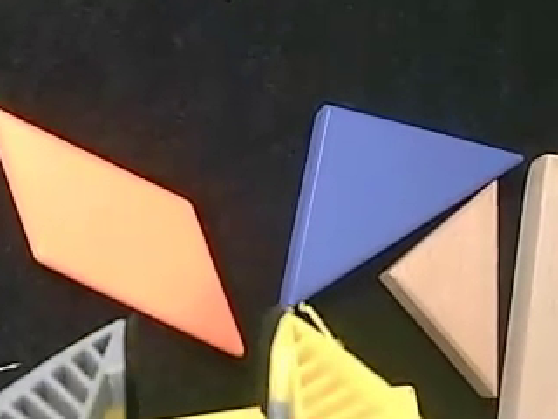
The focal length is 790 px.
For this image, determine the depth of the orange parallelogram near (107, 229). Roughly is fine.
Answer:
The orange parallelogram near (107, 229) sits about 17 centimeters away.
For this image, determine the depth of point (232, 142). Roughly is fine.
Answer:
Point (232, 142) sits about 18 centimeters away.
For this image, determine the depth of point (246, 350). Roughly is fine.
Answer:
Point (246, 350) sits about 17 centimeters away.
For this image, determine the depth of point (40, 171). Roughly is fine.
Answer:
Point (40, 171) sits about 17 centimeters away.
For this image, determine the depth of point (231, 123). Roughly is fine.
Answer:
Point (231, 123) sits about 18 centimeters away.
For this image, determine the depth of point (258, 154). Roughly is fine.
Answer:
Point (258, 154) sits about 18 centimeters away.
